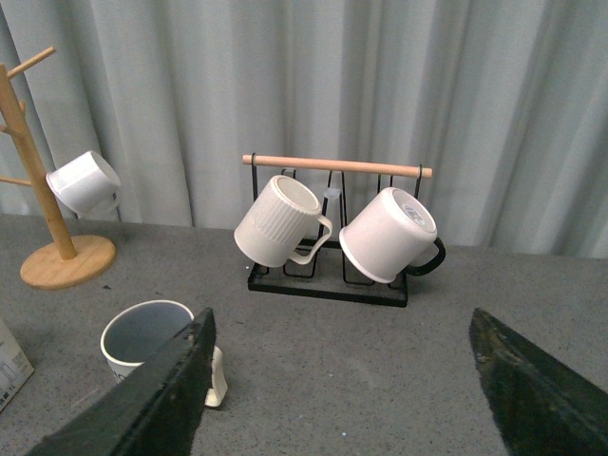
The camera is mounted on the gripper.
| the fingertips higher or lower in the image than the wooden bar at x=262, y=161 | lower |
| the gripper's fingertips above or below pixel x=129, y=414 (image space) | above |
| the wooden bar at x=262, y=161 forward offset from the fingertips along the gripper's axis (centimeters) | 41.4 |
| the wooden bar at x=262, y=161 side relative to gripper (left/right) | left |
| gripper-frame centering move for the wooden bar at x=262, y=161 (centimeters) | 6.6 left; 10.2 down |
